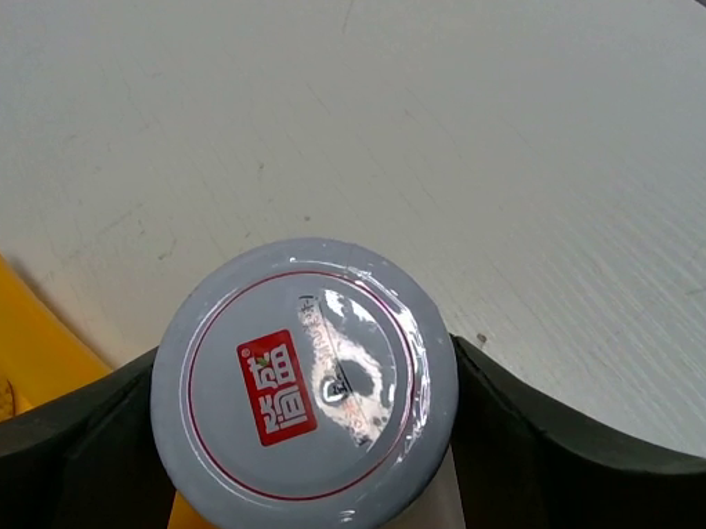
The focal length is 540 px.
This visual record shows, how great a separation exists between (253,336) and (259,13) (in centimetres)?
23.8

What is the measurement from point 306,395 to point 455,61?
0.201 m

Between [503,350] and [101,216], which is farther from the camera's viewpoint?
[101,216]

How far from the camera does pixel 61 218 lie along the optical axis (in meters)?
0.258

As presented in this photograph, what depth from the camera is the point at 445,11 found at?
0.268 metres

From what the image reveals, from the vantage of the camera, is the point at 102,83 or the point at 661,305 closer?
the point at 661,305

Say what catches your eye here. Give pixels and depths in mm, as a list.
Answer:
- silver-lidded jar [301,388]: 103 mm

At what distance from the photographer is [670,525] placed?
0.049 m

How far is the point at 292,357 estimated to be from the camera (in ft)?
0.346

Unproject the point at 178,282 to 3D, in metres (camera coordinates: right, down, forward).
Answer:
(-0.075, 0.008, 0.231)

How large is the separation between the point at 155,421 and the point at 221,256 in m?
0.135

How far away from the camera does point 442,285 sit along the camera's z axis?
20.9 centimetres

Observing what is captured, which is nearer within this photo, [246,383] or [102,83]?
[246,383]

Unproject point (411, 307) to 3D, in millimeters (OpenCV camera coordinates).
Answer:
(12, 9, 111)

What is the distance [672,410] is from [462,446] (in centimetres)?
9.5

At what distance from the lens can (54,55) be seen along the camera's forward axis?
1.017 ft

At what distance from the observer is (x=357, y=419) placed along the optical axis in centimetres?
10.0

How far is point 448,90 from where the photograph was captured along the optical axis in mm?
247
